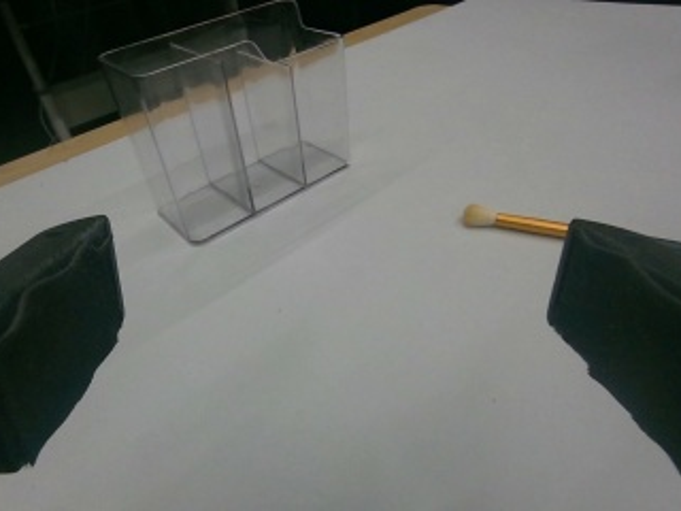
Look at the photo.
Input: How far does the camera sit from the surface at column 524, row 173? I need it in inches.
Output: Close to 11.9 in.
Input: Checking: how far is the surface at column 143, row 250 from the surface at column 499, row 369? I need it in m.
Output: That's roughly 0.203 m.
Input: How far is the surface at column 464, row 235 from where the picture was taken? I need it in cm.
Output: 25.8 cm.
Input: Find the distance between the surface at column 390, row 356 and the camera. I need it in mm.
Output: 198 mm or so.
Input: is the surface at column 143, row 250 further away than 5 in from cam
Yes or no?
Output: yes
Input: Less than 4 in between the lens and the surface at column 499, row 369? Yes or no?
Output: no
